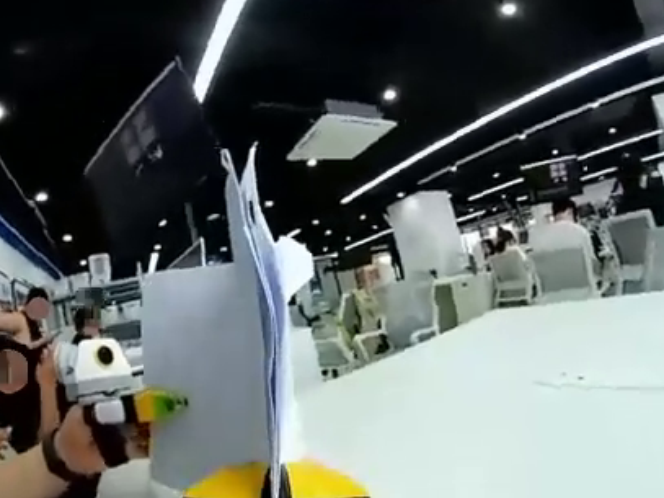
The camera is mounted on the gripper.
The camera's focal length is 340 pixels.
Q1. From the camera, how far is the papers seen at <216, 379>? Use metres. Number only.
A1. 0.25

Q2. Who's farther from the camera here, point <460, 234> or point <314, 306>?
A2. point <460, 234>

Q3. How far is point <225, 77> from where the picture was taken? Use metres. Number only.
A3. 2.55

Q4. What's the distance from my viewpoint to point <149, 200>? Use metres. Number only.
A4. 0.87

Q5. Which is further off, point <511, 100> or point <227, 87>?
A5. point <511, 100>

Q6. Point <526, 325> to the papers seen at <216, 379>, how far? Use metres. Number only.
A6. 0.75

